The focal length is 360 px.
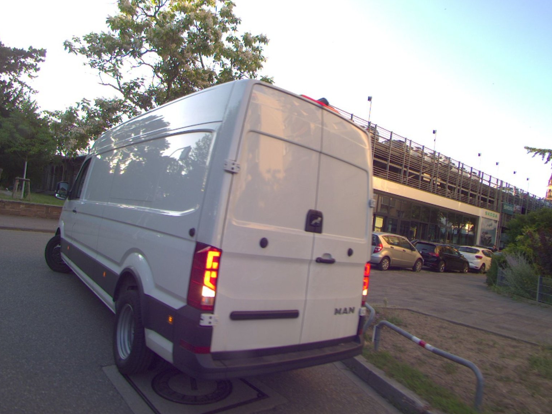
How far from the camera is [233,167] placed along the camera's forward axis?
8.11ft

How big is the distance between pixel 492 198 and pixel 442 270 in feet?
110

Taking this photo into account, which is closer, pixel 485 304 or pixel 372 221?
pixel 372 221

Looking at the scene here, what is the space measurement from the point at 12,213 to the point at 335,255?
16541 mm

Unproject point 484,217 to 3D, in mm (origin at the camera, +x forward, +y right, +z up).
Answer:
(42291, 24489, -1150)

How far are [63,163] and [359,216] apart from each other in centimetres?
5650

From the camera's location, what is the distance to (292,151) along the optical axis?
2.81 metres

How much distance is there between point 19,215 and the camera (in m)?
14.8

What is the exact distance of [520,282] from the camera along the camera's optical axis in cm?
1043

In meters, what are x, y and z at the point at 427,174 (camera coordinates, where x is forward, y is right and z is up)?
(34.75, 14.65, 3.03)

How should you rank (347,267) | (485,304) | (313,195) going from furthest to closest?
(485,304), (347,267), (313,195)

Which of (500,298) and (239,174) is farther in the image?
(500,298)

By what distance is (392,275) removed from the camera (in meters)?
13.1

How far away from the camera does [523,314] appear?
313 inches

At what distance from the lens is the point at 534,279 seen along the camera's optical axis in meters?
9.95

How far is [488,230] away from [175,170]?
48343 mm

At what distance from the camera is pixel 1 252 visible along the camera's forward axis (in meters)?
7.41

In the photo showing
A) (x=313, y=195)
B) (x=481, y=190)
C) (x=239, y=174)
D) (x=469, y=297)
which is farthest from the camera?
(x=481, y=190)

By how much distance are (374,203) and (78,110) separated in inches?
622

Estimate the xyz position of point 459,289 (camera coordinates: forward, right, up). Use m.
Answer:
(11.11, 5.72, -2.46)

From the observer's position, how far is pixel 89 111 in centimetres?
1530

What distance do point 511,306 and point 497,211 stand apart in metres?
46.3

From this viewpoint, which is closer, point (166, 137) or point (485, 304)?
point (166, 137)
